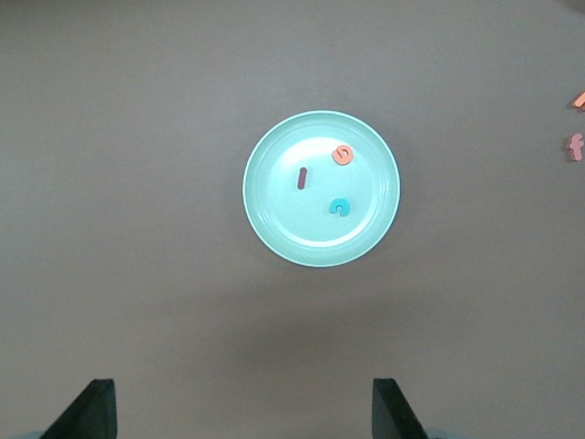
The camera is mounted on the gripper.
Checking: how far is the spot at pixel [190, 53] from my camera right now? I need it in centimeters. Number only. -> 56
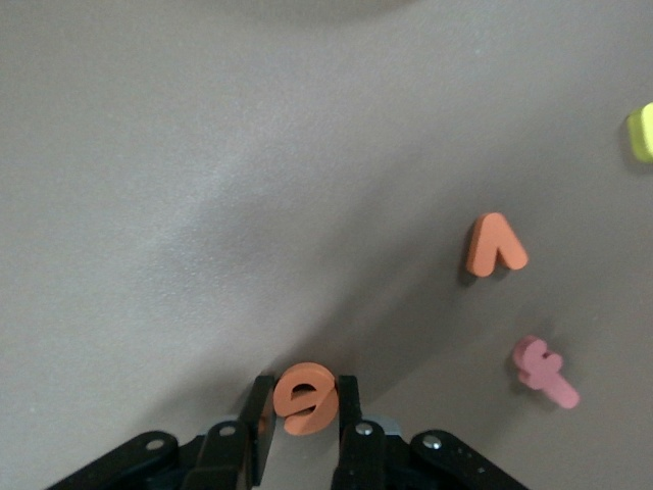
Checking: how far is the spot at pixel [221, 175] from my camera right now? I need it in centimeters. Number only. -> 15
